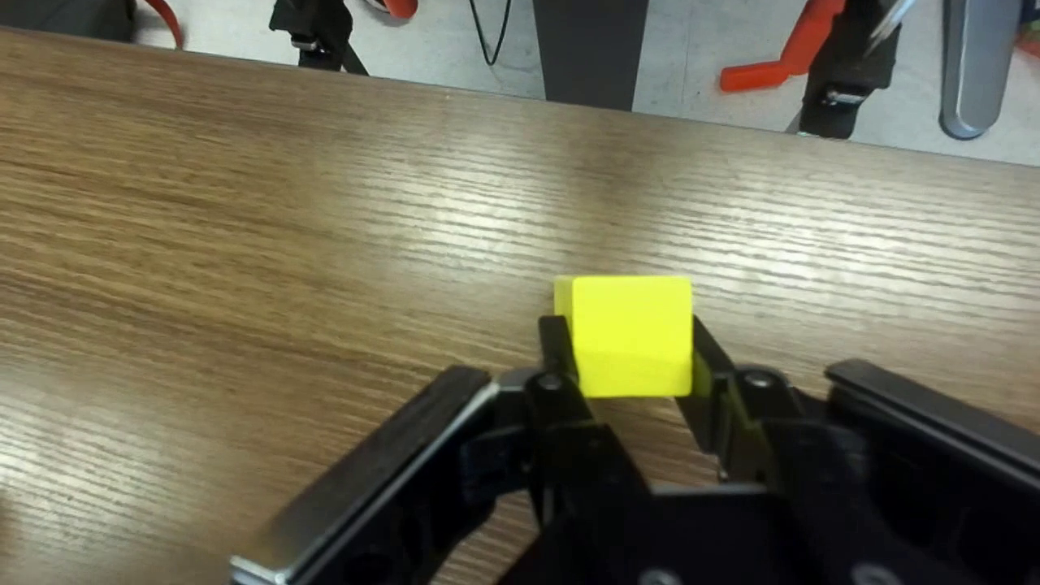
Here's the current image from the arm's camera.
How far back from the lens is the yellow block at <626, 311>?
about 15.3 cm
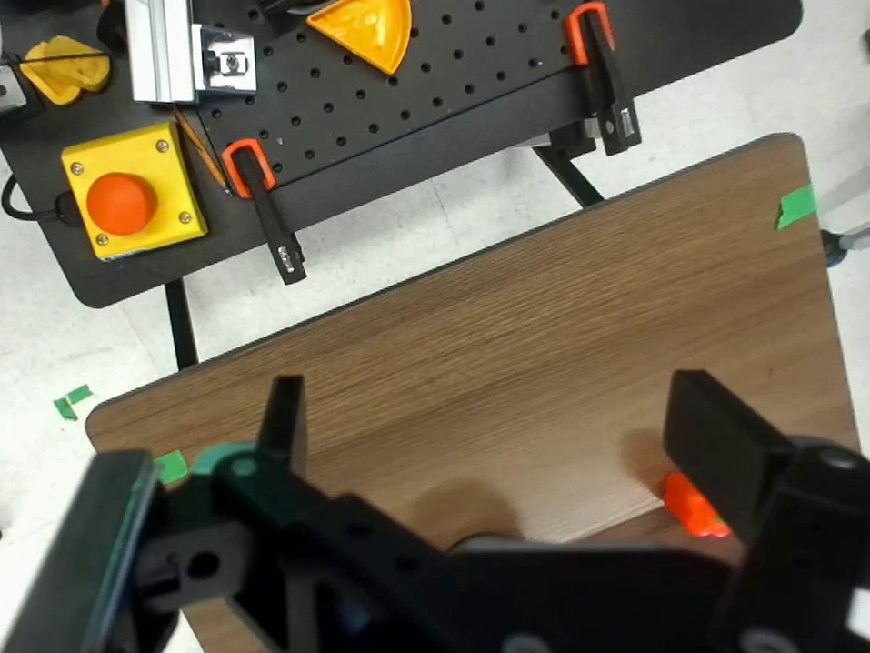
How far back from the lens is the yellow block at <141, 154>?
about 43.0 cm
